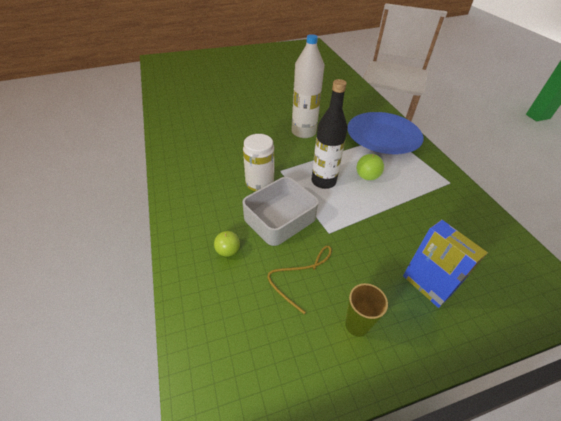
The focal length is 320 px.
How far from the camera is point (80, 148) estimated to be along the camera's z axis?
8.018ft

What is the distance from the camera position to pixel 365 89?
136.5cm

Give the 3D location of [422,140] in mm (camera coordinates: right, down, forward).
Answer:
(478, -235, 1081)

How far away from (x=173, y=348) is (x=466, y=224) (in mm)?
775

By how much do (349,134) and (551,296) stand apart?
69.6 cm

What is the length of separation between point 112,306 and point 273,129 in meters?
1.192

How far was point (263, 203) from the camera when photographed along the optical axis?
34.60 inches

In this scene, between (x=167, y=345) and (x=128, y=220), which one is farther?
(x=128, y=220)

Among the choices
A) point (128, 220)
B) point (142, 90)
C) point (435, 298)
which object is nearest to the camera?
point (435, 298)

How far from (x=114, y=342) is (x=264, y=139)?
1234 millimetres

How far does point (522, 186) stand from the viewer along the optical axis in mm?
2264

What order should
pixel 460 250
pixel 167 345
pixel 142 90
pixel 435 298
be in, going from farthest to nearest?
pixel 142 90 > pixel 435 298 > pixel 167 345 > pixel 460 250

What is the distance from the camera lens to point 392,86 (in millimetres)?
2259

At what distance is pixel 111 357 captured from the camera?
56.00 inches

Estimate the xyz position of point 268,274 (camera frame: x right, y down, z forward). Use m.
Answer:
(-0.026, 0.145, 0.732)

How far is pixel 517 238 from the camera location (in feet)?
2.711

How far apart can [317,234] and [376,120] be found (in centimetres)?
59.2

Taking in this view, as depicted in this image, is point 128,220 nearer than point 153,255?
No

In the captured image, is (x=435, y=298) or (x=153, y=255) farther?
(x=153, y=255)

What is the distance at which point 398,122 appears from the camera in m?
1.169

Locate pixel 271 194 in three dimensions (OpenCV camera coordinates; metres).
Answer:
(-0.024, -0.043, 0.882)

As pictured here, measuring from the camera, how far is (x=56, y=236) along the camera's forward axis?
1.868 m

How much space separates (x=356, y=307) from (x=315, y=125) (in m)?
0.661
